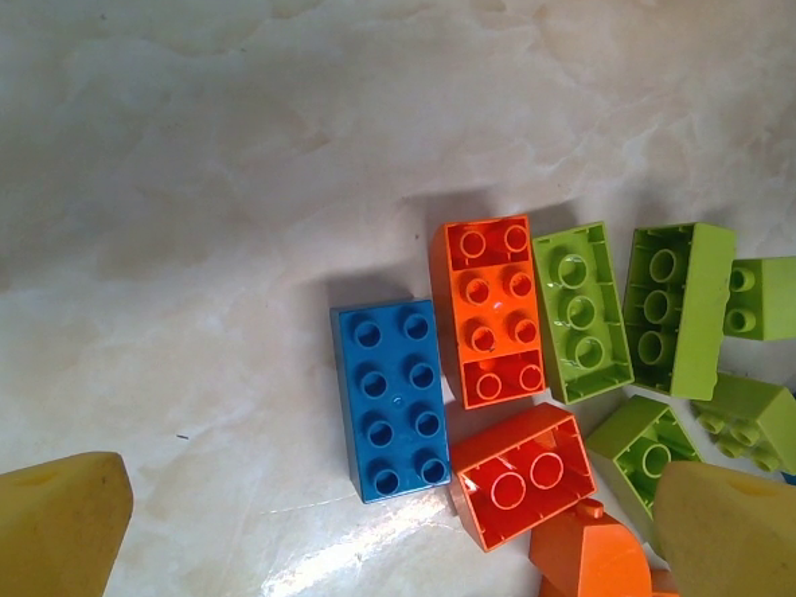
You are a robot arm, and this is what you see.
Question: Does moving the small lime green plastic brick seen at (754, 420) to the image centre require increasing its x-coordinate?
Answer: no

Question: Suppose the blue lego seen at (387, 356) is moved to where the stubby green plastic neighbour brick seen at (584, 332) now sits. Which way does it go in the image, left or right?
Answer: right

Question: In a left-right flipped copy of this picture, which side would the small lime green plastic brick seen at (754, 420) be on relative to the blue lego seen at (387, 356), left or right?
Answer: left

